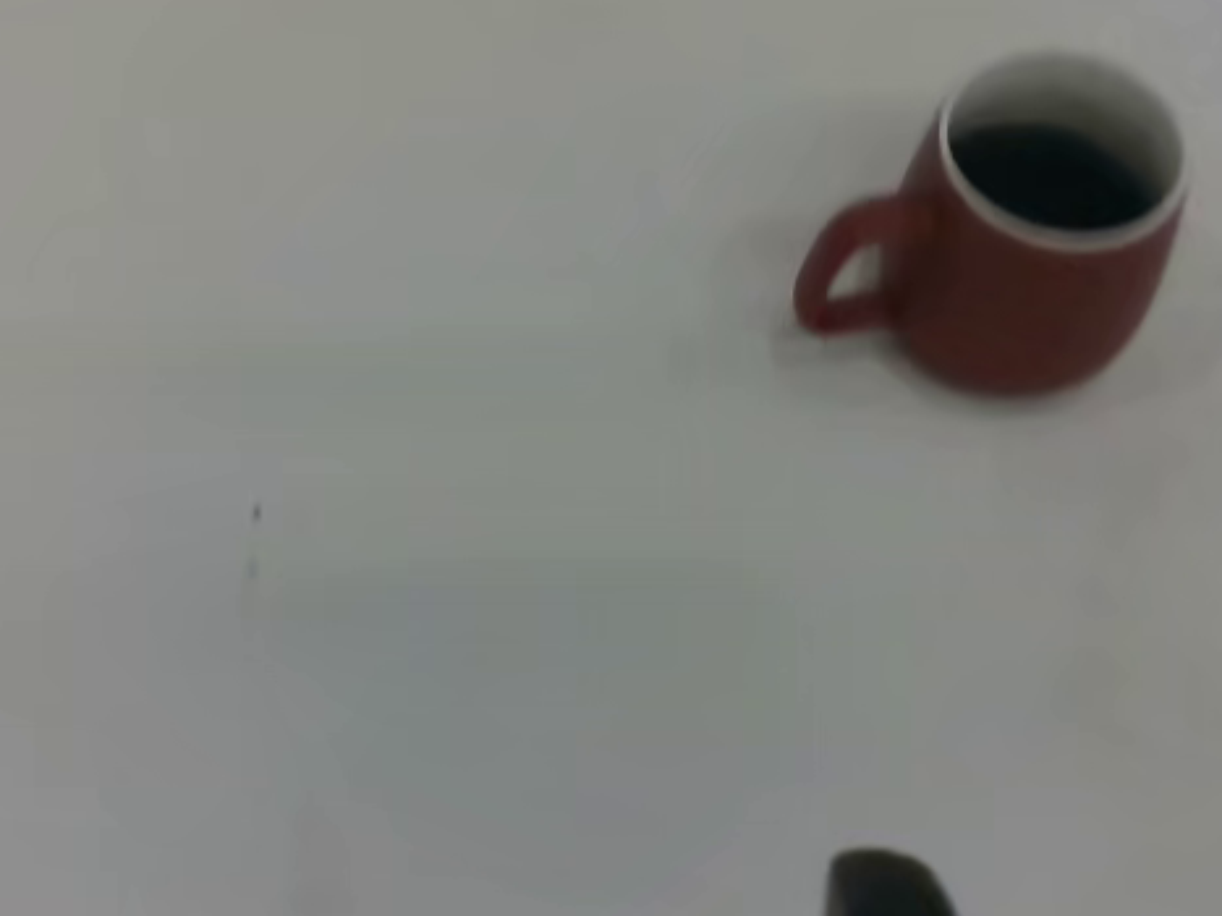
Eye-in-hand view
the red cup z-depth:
51.6 cm
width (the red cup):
8.6 cm
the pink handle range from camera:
51.3 cm
